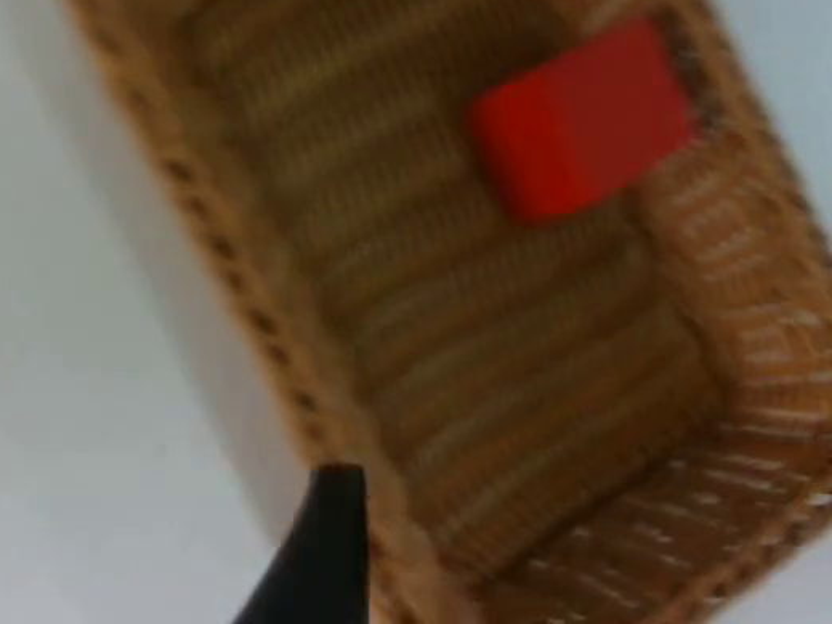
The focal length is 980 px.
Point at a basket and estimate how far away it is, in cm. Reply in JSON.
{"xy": [207, 223], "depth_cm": 30.1}
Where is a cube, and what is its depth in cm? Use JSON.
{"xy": [584, 119], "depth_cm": 32.0}
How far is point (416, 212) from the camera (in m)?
0.36
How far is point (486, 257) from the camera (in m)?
0.36
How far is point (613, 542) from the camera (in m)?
0.35
